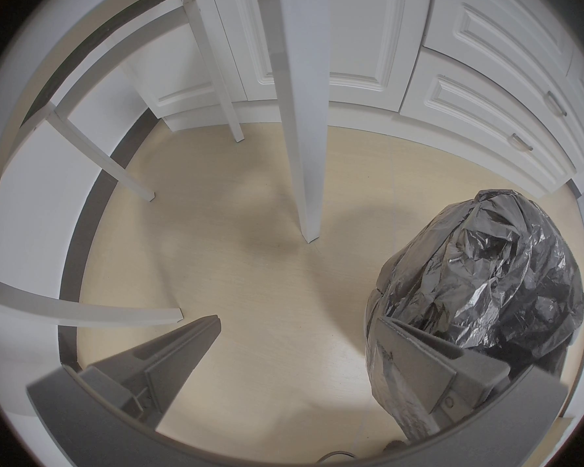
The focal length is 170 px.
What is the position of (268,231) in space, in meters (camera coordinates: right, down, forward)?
(-0.049, -0.004, 0.348)

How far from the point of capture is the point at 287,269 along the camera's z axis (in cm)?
31.7

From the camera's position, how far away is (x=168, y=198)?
0.42 metres

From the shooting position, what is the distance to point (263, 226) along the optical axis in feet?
1.16

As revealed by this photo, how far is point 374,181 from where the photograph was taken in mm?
361

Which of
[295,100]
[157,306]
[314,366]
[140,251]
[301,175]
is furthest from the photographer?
[140,251]

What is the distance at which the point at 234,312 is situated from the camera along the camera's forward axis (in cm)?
30.0

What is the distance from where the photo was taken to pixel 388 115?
1.134ft

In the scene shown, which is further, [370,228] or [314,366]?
[370,228]

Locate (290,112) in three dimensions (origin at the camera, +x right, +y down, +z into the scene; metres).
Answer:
(-0.001, -0.075, 0.091)

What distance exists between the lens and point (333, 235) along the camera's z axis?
0.33m

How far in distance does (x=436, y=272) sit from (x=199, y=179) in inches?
20.29

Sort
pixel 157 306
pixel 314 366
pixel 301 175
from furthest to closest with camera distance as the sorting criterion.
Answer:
pixel 157 306, pixel 314 366, pixel 301 175

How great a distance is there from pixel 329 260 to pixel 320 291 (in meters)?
0.06

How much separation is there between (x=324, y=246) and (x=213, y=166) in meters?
0.37

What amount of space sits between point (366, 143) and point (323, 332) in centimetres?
46.4

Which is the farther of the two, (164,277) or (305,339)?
(164,277)

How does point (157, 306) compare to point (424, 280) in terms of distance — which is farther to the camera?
point (157, 306)

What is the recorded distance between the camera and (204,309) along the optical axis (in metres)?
0.31

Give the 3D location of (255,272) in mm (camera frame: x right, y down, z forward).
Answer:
(-70, 75, 322)

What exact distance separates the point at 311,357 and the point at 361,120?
567 millimetres

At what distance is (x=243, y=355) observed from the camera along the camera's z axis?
0.882 feet

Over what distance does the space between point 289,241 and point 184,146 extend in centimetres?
51.2
